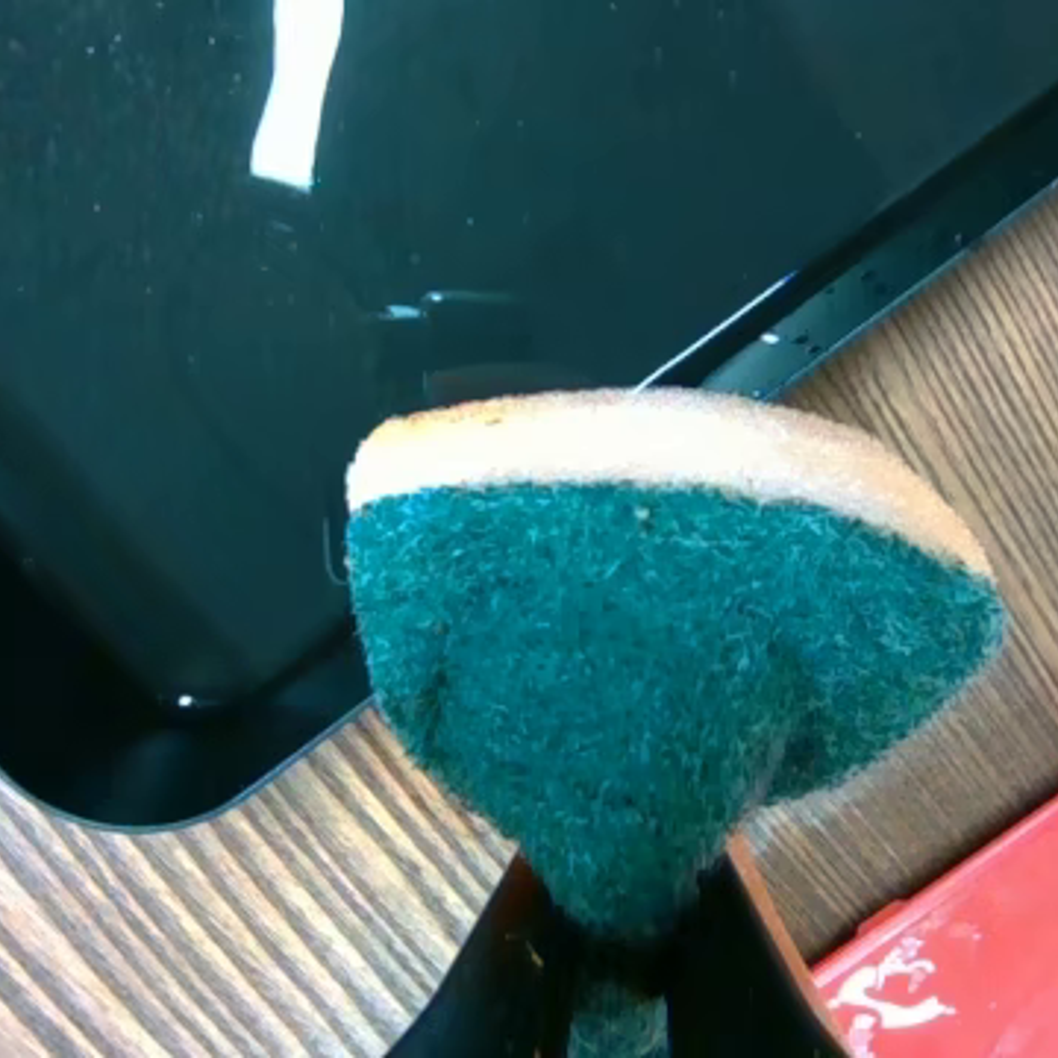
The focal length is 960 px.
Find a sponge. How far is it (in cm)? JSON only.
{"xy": [674, 598], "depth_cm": 6.9}
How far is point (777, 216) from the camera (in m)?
0.188
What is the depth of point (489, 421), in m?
0.074
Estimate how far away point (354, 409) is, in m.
0.183
